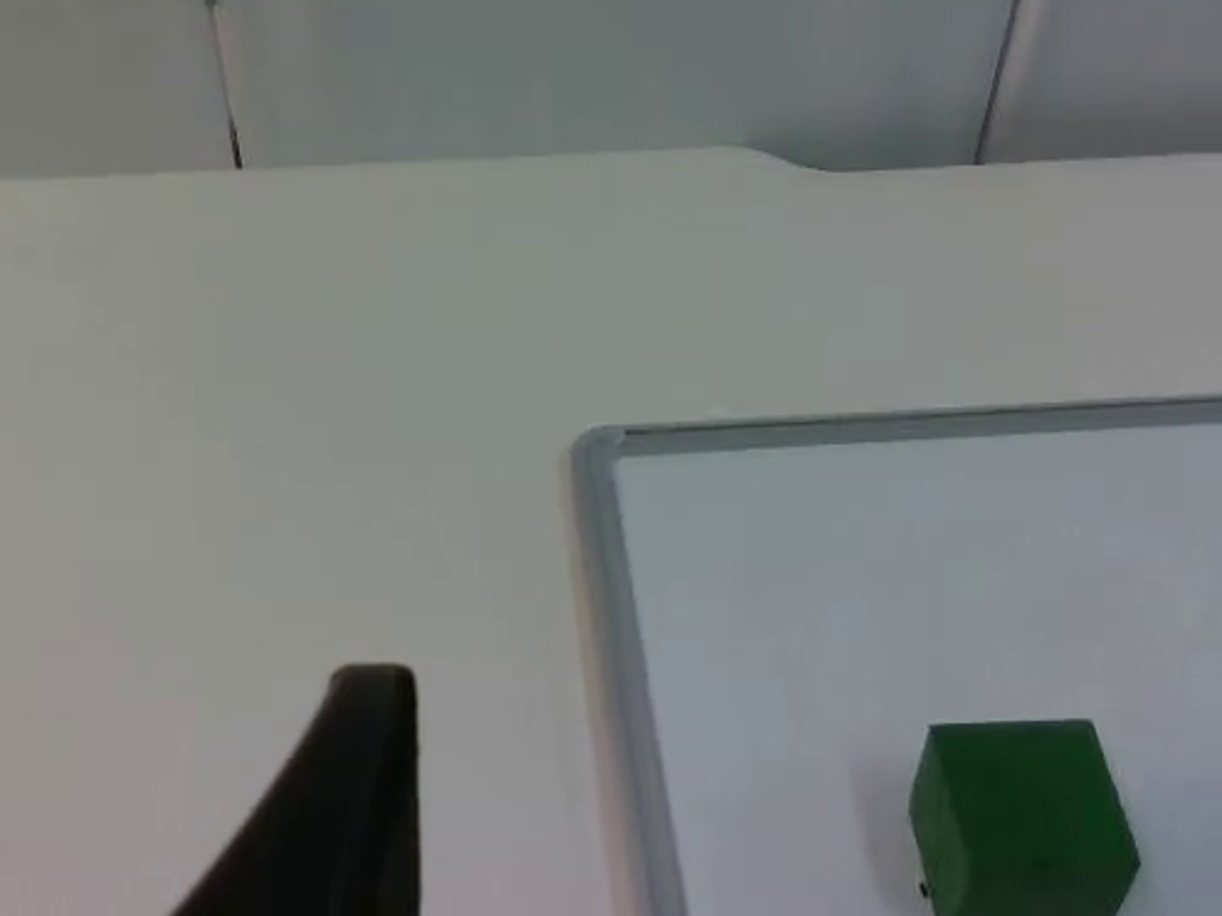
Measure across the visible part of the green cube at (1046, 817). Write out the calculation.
Physical span ≈ 6.5 cm
Opposite edges: (912, 817), (1126, 817)
Apparent span = 1126 - 912 = 214 px
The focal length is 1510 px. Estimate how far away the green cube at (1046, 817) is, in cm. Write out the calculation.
Distance from the camera = focal length × physical span / apparent span = 1510 × 6.5 / 214 = 45.9 cm
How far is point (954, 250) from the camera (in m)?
0.721
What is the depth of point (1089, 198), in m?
0.748
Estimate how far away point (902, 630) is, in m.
0.554
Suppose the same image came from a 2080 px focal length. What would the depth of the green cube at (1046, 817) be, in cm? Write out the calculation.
Distance from the camera = focal length × physical span / apparent span = 2080 × 6.5 / 214 = 63.2 cm
